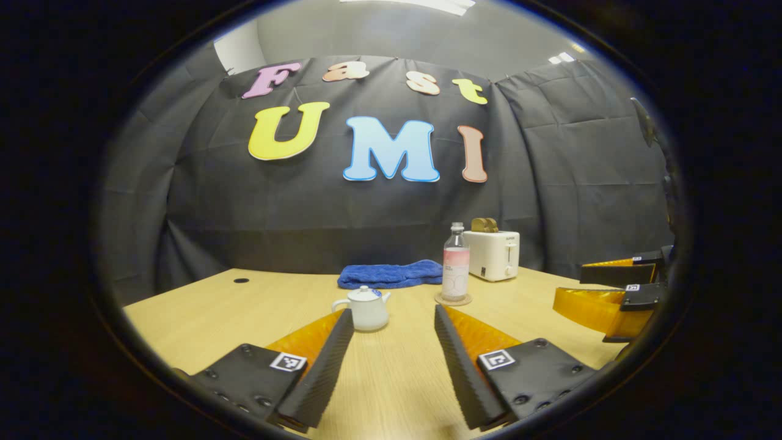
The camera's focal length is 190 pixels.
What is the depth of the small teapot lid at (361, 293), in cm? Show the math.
True size ≈ 6.2 cm
Edges: (347, 293), (381, 293)
Apparent size = 381 − 347 = 34 px
Depth = focal length × true size / apparent size = 190 × 6.2 / 34 = 34.6 cm
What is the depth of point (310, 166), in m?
0.68
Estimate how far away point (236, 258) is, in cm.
62.2
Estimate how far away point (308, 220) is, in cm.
67.6
